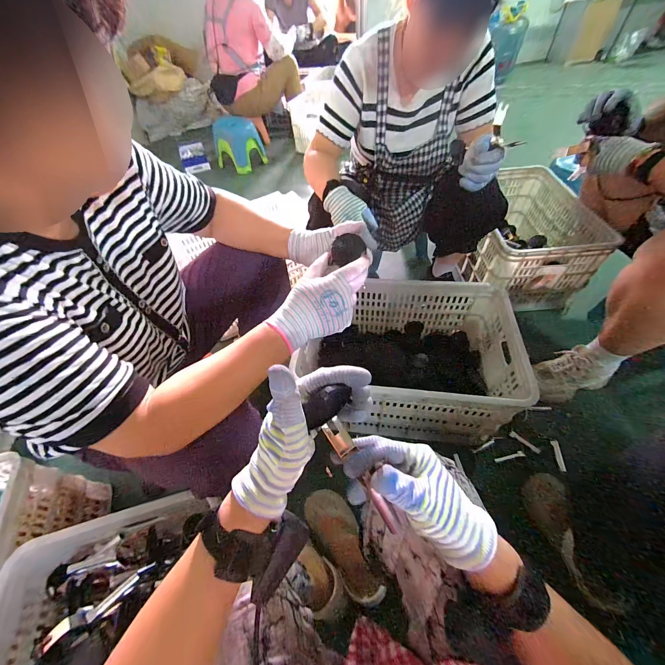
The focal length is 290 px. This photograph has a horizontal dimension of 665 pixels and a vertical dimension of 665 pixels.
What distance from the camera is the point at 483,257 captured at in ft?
3.392

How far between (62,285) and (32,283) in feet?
0.120

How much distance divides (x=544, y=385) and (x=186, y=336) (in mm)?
1029

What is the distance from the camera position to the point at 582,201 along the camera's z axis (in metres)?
1.005

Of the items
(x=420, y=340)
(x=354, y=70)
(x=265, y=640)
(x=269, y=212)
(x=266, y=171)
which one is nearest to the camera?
(x=265, y=640)

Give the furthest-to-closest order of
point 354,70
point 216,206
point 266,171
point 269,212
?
1. point 266,171
2. point 269,212
3. point 354,70
4. point 216,206

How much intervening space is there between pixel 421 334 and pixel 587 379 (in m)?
0.467

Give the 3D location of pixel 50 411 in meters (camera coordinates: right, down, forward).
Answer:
(-0.299, 0.084, 0.303)

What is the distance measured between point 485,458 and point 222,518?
0.772 m

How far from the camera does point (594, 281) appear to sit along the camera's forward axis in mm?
1048

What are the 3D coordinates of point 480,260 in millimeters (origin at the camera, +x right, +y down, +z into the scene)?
(544, -266, 1051)

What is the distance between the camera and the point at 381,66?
724 millimetres

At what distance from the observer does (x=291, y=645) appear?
0.309 metres

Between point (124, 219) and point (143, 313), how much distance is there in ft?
0.515

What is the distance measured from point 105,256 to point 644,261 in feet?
3.580

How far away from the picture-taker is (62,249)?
0.375 metres

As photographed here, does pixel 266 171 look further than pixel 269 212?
Yes

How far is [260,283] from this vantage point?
2.300 ft

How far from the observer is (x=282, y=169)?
77.85 inches

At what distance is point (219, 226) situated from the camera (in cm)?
62.4

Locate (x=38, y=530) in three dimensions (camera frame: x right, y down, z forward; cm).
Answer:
(-61.2, 41.4, 59.6)

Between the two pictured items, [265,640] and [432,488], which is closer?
[432,488]

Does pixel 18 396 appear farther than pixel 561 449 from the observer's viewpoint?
No
